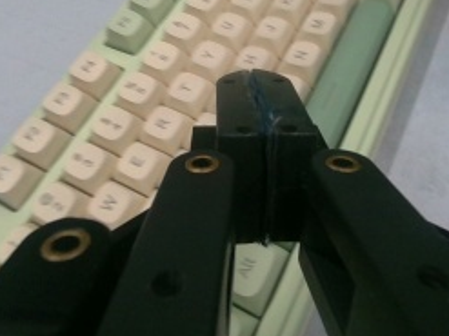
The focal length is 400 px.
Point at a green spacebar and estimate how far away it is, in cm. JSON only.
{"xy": [346, 73], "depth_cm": 15.8}
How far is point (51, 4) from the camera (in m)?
0.273
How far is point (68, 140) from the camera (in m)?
0.166
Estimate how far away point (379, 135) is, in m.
0.157
